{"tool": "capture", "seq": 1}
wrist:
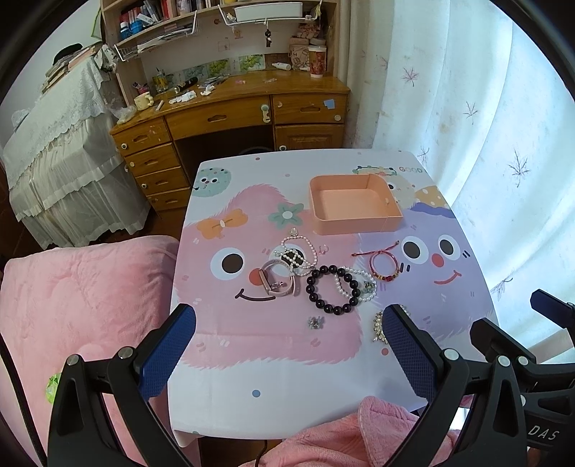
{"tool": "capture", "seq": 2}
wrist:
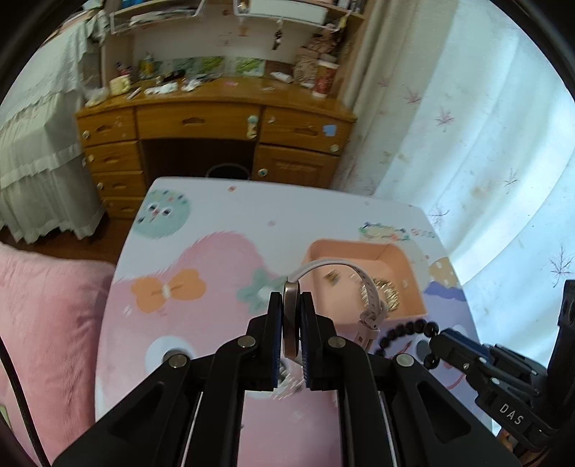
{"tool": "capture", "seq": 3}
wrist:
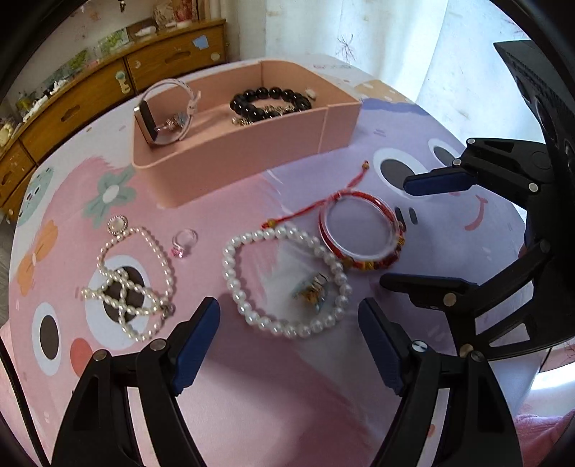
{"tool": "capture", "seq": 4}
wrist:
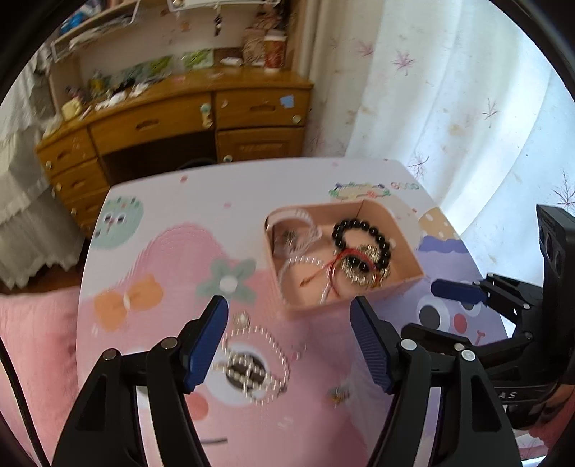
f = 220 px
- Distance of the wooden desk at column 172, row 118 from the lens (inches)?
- It's about 23.3 in away.
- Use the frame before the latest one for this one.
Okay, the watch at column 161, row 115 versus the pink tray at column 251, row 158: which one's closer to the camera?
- It looks like the pink tray is nearer.
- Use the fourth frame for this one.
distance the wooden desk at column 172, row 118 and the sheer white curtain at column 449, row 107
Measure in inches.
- About 30.8 in apart.
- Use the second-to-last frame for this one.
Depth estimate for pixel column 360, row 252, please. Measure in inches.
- Its depth is about 5.5 in.
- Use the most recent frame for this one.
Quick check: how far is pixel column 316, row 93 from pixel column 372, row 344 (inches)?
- Roughly 32.1 in in a straight line.
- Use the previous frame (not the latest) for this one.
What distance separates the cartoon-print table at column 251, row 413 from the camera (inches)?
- Depth: 3.7 in.
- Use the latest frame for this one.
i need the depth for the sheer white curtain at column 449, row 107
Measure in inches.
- That's 10.8 in.
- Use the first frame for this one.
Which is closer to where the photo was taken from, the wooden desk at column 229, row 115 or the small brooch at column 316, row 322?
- Going with the small brooch.
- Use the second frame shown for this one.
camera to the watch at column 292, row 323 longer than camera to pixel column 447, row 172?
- Nope
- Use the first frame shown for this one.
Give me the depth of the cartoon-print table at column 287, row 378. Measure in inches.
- Depth: 11.5 in.
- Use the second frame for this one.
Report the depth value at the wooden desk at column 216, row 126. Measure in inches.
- About 27.1 in.
